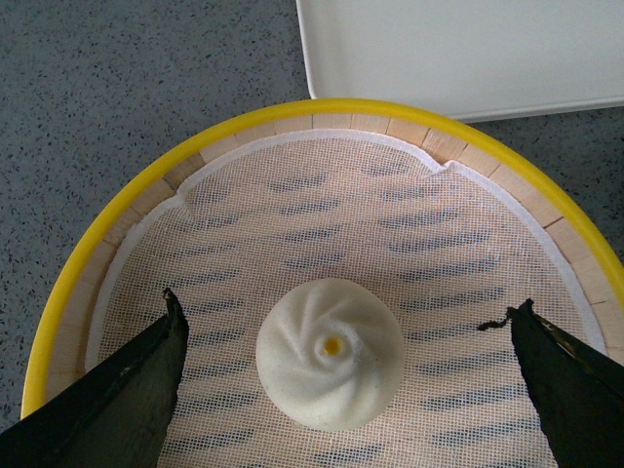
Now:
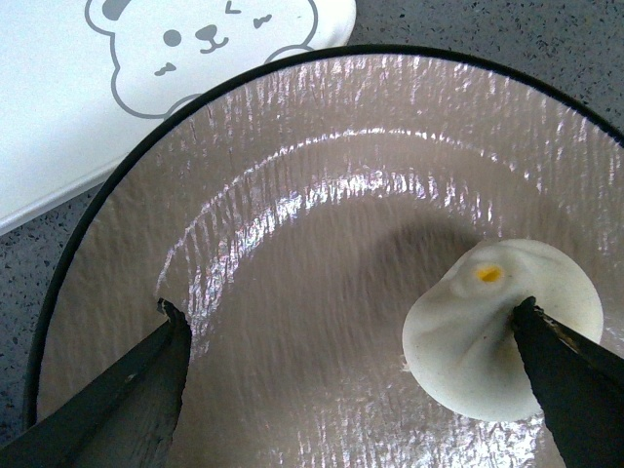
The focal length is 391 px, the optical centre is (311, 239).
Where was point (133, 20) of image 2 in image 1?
out of view
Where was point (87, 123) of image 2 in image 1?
out of view
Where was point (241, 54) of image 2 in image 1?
out of view
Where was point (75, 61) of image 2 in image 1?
out of view
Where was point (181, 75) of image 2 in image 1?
out of view
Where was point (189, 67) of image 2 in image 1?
out of view
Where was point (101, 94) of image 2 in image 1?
out of view
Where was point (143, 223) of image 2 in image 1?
out of view
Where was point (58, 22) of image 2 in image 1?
out of view
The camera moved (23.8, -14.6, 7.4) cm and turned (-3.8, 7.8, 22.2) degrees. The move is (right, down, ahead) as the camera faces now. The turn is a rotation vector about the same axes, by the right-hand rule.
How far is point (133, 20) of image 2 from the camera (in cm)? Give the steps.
In image 1: out of view, so can't triangulate
Depth: about 20.8 cm
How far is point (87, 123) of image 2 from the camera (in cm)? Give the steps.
In image 1: out of view, so can't triangulate
Depth: about 19.0 cm
